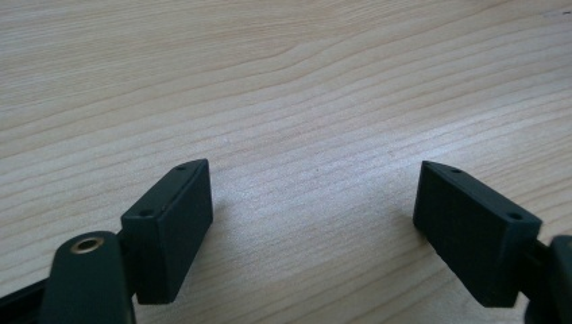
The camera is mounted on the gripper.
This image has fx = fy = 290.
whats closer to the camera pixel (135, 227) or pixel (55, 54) Pixel (135, 227)
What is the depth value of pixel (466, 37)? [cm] ~15.3 centimetres
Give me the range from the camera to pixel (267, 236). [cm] ~10.1 centimetres
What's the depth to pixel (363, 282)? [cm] ~9.5 centimetres
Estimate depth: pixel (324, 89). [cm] ~13.3 centimetres
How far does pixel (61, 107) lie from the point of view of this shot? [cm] ~12.7 centimetres
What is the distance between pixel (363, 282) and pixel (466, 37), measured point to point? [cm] ~13.8 centimetres
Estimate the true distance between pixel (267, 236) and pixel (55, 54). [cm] ~13.8 centimetres
